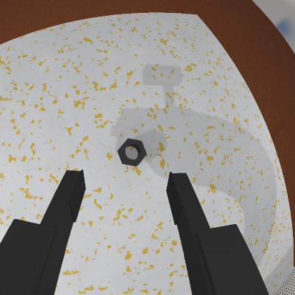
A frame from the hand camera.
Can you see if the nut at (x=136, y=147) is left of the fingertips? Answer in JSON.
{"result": false}
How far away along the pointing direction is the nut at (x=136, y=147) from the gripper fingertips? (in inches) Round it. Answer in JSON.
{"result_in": 5}
